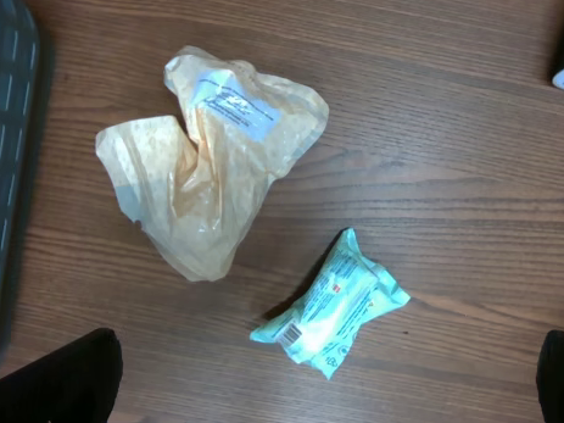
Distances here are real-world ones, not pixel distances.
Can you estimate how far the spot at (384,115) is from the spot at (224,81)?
14.9 centimetres
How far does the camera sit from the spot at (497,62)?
35.4 centimetres
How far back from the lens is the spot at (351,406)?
38.3 centimetres
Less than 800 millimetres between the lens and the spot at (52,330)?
yep
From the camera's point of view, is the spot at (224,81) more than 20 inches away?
nope
